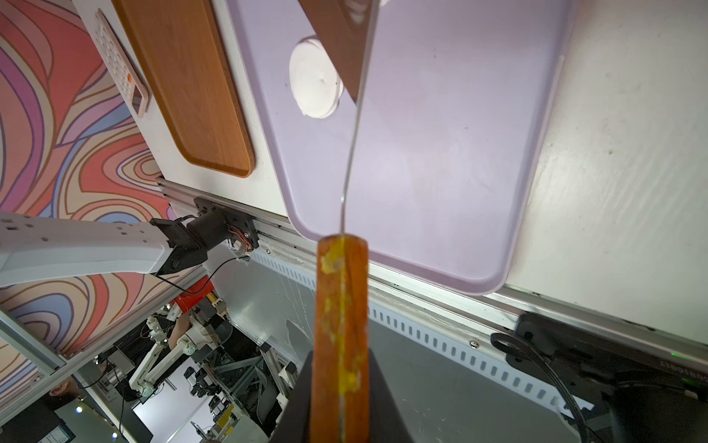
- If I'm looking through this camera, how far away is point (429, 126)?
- ~203mm.
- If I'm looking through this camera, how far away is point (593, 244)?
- ~177mm.
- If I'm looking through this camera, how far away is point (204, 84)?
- ~350mm.
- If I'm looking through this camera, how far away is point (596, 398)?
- ~190mm.
